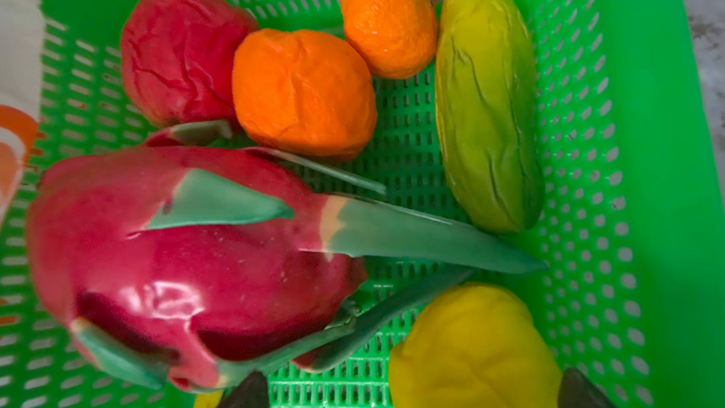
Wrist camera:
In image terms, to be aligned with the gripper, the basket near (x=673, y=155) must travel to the left.
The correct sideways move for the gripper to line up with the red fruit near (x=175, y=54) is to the left.
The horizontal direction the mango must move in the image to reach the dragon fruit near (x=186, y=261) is left.
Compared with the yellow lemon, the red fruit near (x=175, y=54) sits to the left in the photo.
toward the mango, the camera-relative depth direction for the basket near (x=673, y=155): farther
